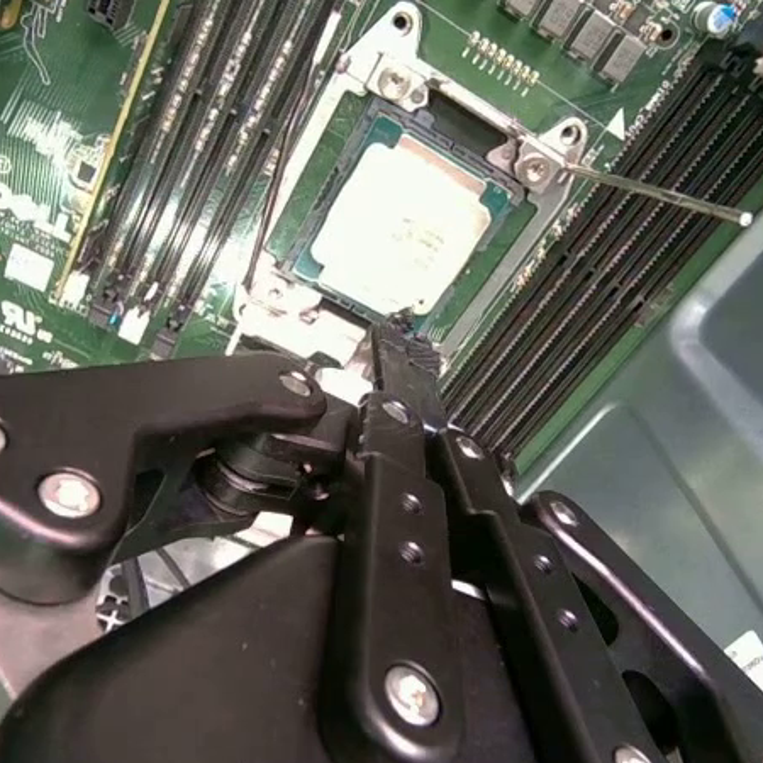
The breadth of the cpu is about 0.042 m.
Of the thin locking lever and the cpu, the shallower in depth is the thin locking lever.
Taking depth into account, the cpu at pixel column 404, row 221 and the thin locking lever at pixel column 648, row 192 are 0.067 m apart.
